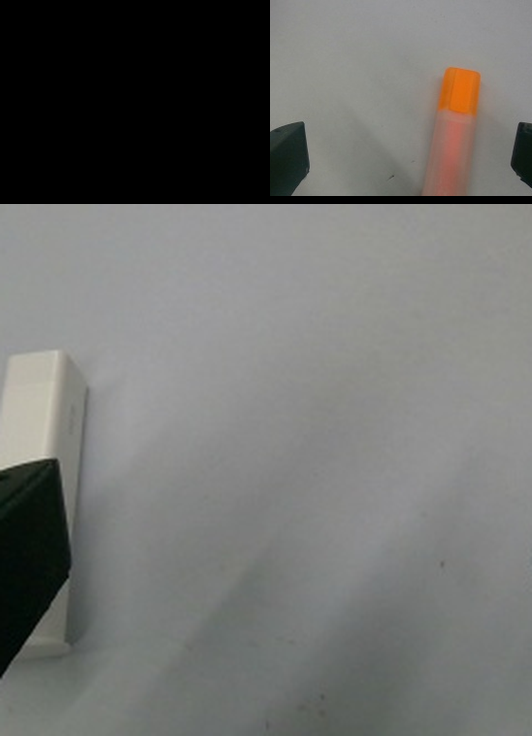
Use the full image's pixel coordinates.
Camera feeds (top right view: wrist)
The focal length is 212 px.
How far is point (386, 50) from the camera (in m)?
0.176
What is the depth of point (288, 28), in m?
0.191
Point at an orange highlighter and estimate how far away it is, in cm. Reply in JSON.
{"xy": [451, 156], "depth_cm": 13.0}
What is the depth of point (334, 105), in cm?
16.3
